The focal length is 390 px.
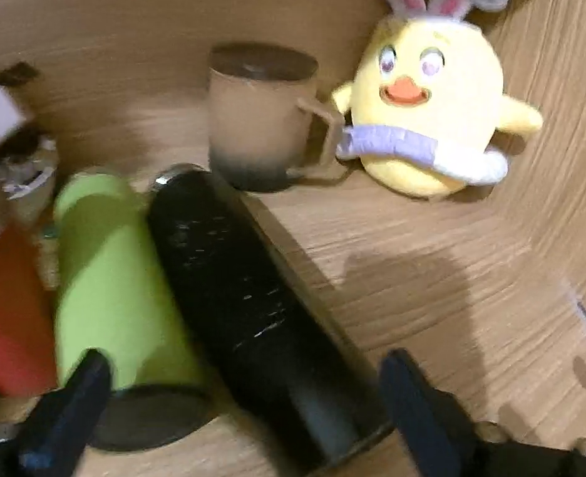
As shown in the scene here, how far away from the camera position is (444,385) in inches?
8.58

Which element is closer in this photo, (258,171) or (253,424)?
(253,424)

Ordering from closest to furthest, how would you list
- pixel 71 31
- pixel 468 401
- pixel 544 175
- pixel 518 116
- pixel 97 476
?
1. pixel 97 476
2. pixel 468 401
3. pixel 71 31
4. pixel 518 116
5. pixel 544 175

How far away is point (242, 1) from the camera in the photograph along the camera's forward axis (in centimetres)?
29.8

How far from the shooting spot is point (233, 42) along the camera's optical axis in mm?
315

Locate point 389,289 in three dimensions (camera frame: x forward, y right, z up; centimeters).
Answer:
(27.5, 7.1, -3.7)

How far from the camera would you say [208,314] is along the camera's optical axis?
0.173 m

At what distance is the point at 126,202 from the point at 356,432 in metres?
0.179

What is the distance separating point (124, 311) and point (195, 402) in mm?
50

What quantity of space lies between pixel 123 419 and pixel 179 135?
0.288 m

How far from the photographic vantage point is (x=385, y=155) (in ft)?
1.057

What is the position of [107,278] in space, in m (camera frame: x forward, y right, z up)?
(0.163, -0.086, -0.018)

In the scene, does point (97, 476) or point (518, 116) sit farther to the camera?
point (518, 116)

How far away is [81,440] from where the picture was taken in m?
0.075

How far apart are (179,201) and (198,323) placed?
0.260 ft

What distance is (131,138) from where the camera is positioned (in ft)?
1.093

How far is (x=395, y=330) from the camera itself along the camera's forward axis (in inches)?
9.74

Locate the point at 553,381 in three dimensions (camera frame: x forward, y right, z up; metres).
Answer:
(0.226, 0.200, -0.103)

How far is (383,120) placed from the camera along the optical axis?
1.055 ft

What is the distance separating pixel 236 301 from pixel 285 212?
0.532 feet

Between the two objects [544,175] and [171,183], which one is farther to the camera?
[544,175]

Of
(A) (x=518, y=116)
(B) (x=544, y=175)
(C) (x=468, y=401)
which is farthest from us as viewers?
(B) (x=544, y=175)

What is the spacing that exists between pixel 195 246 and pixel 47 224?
15.5cm
